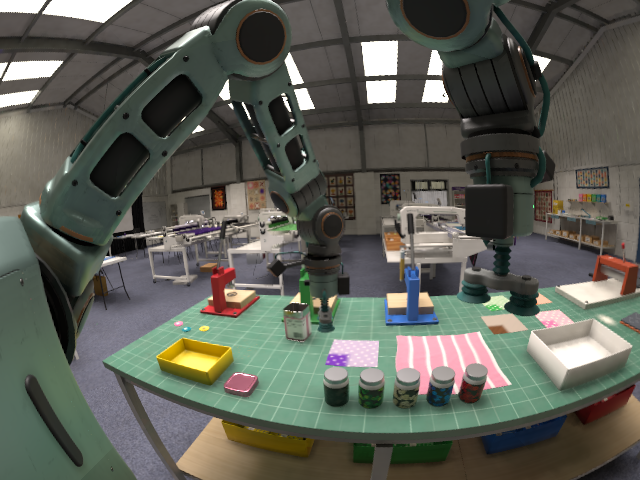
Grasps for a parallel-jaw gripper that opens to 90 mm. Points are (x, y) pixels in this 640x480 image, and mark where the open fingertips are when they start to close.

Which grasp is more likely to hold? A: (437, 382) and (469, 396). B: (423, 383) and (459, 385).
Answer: B

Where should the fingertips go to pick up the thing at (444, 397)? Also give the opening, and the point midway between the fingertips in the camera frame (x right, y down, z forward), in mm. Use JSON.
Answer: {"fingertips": [[425, 381], [458, 386]], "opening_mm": 77, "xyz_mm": [269, 319, 481]}

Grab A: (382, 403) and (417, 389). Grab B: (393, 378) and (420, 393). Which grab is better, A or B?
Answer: B

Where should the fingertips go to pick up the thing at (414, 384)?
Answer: [[390, 384], [423, 386]]

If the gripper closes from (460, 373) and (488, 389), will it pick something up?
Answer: Yes

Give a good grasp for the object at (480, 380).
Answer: [[458, 378], [489, 383]]

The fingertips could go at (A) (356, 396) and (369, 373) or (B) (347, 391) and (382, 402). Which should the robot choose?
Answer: A

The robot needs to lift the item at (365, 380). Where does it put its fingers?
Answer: [[354, 385], [388, 385]]

